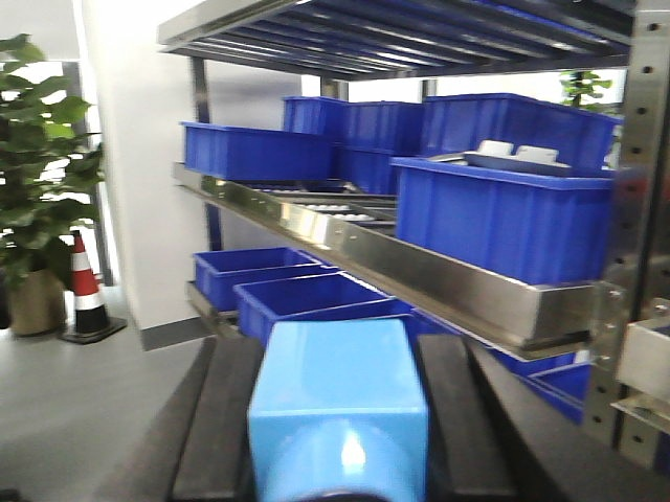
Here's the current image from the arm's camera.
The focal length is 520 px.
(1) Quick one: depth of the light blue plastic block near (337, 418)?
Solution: About 3.4 inches
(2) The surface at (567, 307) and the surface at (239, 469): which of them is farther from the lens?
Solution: The surface at (567, 307)
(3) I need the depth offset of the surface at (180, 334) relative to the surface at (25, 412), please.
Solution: About 17.9 inches
